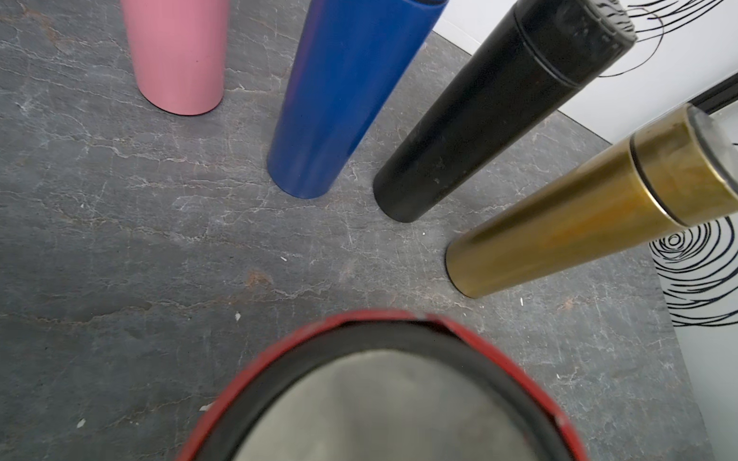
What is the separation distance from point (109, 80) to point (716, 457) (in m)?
0.86

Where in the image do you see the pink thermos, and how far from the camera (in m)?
(173, 25), 0.203 m

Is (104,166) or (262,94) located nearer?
(104,166)

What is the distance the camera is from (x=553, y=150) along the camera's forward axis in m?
0.53

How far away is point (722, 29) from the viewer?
468 mm

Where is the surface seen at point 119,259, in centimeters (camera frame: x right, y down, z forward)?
(-16.7, 1.7, 22.3)

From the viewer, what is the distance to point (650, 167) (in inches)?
6.91

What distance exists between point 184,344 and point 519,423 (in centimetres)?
21.8

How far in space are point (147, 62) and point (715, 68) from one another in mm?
836

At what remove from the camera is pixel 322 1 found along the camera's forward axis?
15.6cm

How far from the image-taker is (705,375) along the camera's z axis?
19.31 inches

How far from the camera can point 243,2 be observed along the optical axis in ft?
1.14

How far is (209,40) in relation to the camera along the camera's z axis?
22.2 cm

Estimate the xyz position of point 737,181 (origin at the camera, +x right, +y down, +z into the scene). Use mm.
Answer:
(196, -25, 158)

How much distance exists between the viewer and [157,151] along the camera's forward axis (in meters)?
0.26

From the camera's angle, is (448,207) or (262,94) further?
(448,207)

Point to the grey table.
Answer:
[79, 222]

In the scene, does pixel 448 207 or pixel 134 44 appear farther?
pixel 448 207

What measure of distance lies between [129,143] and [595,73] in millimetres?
321
